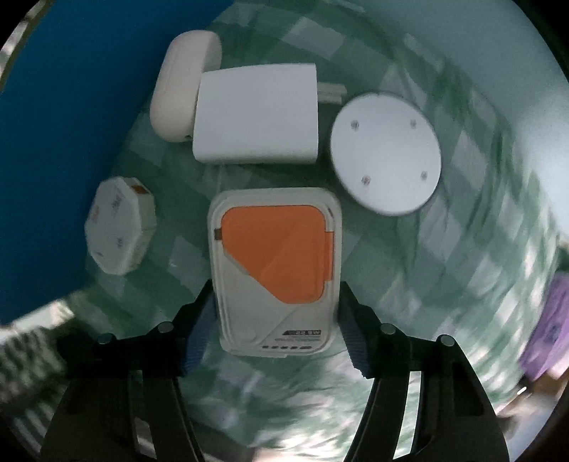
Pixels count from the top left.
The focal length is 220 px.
[request] What distance separates the white oval case @ (183,78) from the camera? (in centimetres) No need to be exact. Spell it out.
[reply] Eight centimetres.
[request] how far away is the round white disc @ (386,153) from the camera in this shot
(in centimetres) No need to be exact. Spell it out.
[reply] Nine centimetres.
[request] Need depth of the white square charger @ (256,114) from the camera. (in centimetres) No need to be exact. Spell it out.
[reply] Nine centimetres.
[request] Which one's further back, pixel (309,254) or pixel (378,223)?
[reply] Pixel (378,223).
[request] Which of pixel (188,259) or pixel (220,139) is the shorter distance from the camera?
[reply] Pixel (220,139).
[request] From this vantage point, how far off is pixel (371,296)? (in centimetres) No need to be exact. Spell it out.
[reply] Twelve centimetres.
[request] I need to know: is pixel (439,92) over 20 centimetres from the camera? (Y/N)
[reply] N.
[request] Find the depth of pixel (327,274). (in centimetres) No need to be exact. Spell it out.
[reply] Ten centimetres.
